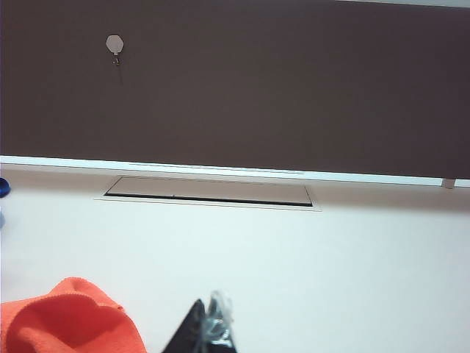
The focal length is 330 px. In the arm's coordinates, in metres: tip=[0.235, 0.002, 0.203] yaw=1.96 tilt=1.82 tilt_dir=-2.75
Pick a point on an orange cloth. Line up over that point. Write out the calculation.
Orange cloth: pixel (74, 319)
Where the gripper would land: below the image
Offset right in the image ≈ -0.124 m
Offset up in the image ≈ 0.147 m
Image right, in the arm's axes = (cos(yaw), sin(yaw)) = (cos(1.96), sin(1.96)) = (-0.379, 0.925)
Image up, in the arm's axes = (-sin(yaw), cos(yaw)) = (-0.925, -0.379)
Move = offset right × image right + offset up × image up = -0.124 × (-0.379, 0.925) + 0.147 × (-0.925, -0.379) = (-0.089, -0.170) m
Goal = tip + move = (0.235, 0.002) + (-0.089, -0.170) = (0.146, -0.168) m
Distance to move = √((-0.089)² + (-0.170)²) = 0.192 m
Lined up before the move (within 0.02 m)? 0.192 ≥ 0.02, so no
